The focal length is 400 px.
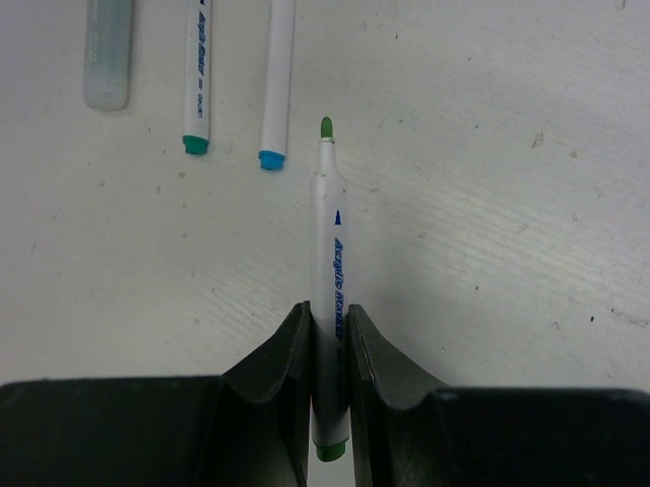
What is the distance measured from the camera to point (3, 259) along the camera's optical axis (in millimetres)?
232

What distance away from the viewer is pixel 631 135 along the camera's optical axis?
0.161m

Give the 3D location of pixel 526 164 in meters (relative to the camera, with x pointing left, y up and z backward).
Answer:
(-0.083, 0.036, -0.170)

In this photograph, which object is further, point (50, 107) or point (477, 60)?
point (50, 107)

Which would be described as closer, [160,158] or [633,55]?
[633,55]

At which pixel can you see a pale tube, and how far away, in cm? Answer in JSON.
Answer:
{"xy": [106, 51], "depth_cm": 21.1}

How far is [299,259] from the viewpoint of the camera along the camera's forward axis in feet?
0.624

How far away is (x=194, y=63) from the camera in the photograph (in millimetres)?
200

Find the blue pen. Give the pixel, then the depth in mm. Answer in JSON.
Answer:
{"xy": [275, 81], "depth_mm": 197}

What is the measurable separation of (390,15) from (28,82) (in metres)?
0.214

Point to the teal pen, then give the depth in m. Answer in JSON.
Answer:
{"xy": [197, 71], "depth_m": 0.201}

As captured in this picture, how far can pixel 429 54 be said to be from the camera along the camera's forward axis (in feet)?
0.596

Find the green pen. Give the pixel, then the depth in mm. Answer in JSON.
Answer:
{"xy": [330, 222], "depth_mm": 134}

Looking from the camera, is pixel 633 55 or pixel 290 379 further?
pixel 633 55

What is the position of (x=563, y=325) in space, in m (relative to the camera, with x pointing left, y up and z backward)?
(-0.095, -0.031, -0.163)

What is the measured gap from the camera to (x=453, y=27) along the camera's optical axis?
0.180 metres

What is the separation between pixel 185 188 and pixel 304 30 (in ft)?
0.326

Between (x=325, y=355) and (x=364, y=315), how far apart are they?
1.8 cm

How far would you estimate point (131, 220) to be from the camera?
21.3 cm

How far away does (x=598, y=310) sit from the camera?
0.525 feet

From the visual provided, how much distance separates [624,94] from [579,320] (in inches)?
3.72
